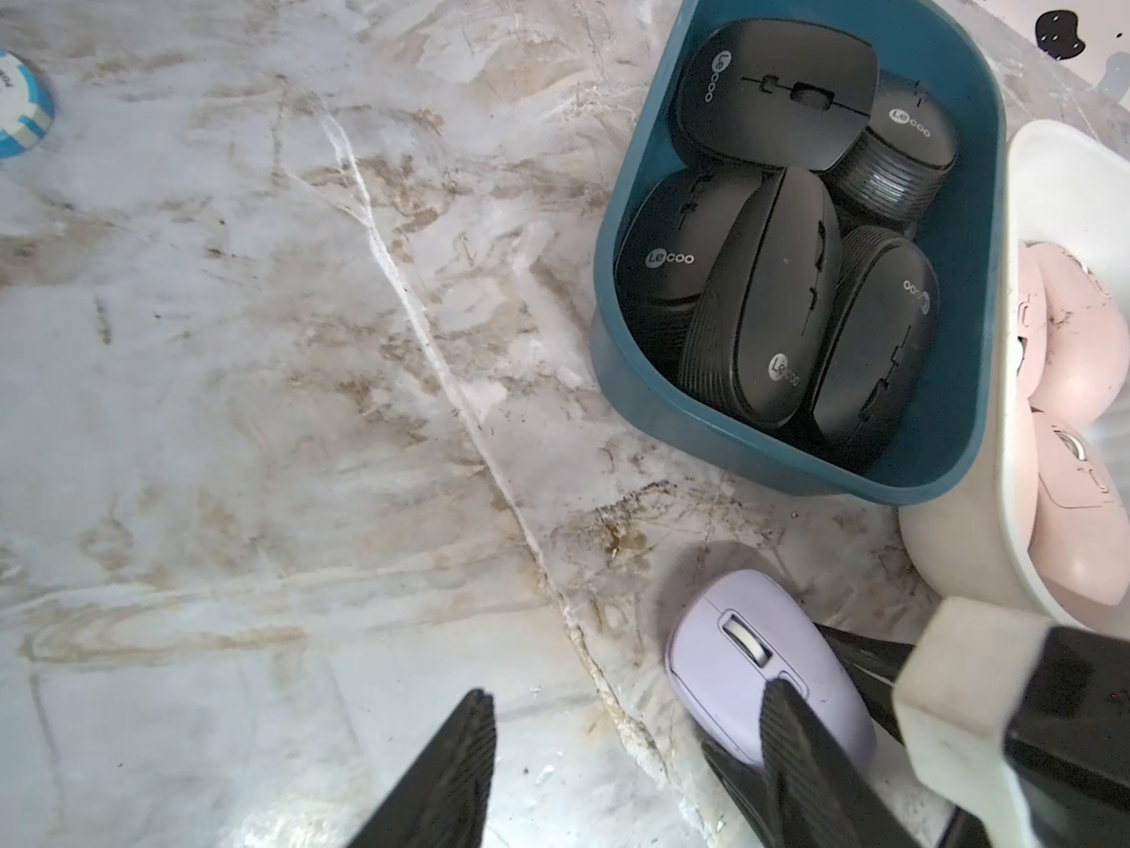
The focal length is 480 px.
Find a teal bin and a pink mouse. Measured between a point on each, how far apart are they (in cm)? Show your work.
Teal bin: pixel (926, 48), depth ≈ 24.3 cm
Pink mouse: pixel (1082, 549), depth ≈ 23.3 cm
Difference across the image ≈ 24.7 cm
Depth difference = 24.3 - 23.3 = 1.0 cm
Straight-line distance = √(difference across the image² + depth difference²) = √(24.7² + 1.0²) = 24.7 cm
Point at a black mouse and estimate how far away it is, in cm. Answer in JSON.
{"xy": [762, 313], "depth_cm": 16.1}
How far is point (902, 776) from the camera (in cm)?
21.8
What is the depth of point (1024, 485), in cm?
23.0
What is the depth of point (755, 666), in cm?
17.4
